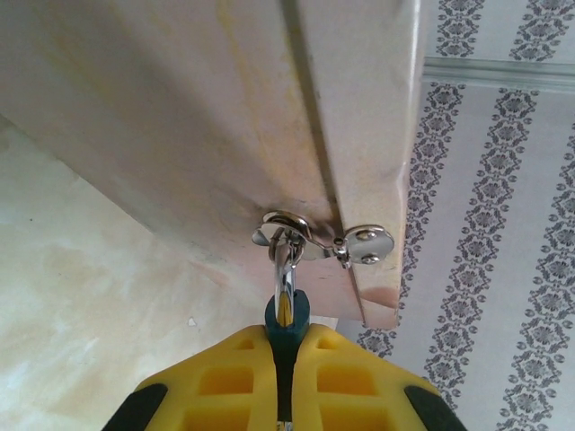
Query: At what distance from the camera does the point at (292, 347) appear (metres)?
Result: Approximately 0.080 m
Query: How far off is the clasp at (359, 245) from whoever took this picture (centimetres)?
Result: Approximately 8.5 cm
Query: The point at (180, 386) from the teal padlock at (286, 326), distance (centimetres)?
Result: Approximately 2.7 cm
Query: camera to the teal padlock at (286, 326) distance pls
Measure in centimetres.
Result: Approximately 8.1 cm
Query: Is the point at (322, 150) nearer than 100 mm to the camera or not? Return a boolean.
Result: True
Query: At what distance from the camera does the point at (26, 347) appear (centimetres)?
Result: Approximately 13.8 cm
